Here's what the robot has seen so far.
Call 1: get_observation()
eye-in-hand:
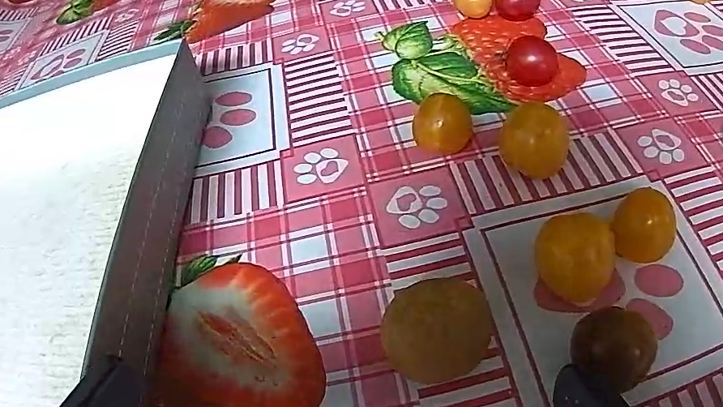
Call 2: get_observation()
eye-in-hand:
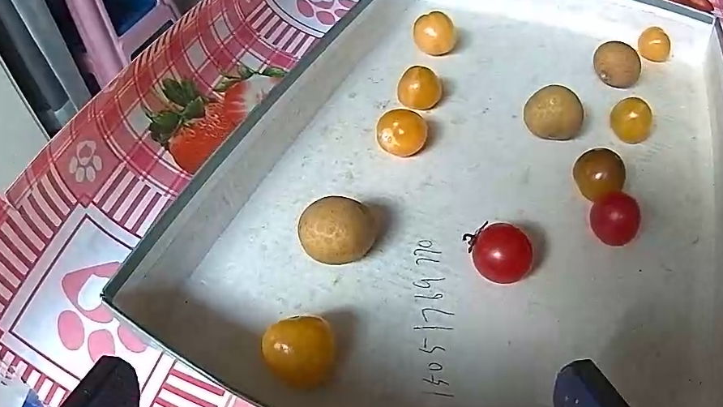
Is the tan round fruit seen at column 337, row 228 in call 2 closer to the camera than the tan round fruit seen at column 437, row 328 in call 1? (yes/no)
No.
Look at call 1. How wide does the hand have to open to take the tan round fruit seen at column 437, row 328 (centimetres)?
2.8
